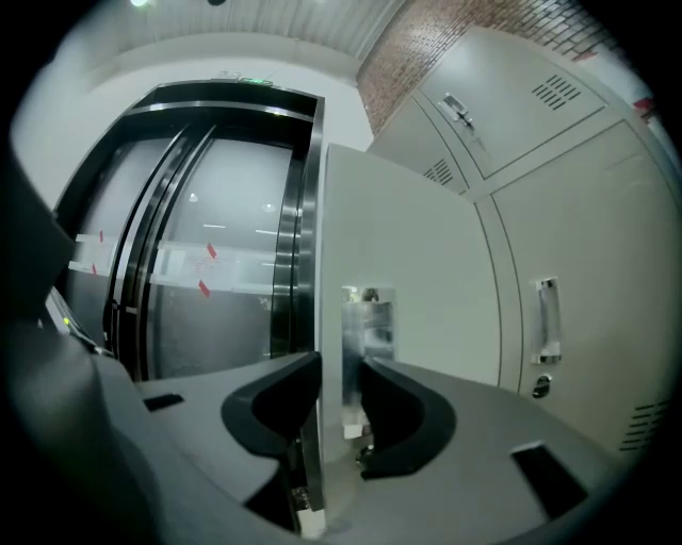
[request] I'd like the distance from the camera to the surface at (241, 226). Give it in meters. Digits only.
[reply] 0.850
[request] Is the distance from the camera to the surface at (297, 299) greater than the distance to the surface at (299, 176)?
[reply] No
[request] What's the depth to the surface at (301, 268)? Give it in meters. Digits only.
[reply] 0.699
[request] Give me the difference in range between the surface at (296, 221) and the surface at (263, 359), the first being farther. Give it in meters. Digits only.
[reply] 0.253
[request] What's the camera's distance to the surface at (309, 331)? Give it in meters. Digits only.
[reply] 0.639
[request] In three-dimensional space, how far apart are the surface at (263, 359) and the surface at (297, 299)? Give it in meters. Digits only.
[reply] 0.406
